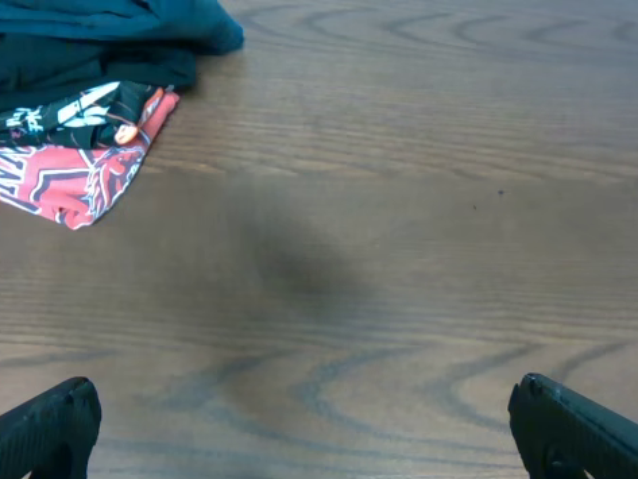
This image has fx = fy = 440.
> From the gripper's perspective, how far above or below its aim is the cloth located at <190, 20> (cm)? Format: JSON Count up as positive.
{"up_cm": 8.0}
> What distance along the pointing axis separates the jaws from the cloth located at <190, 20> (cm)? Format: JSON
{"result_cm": 37.3}
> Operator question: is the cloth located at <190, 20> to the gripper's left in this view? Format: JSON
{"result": true}
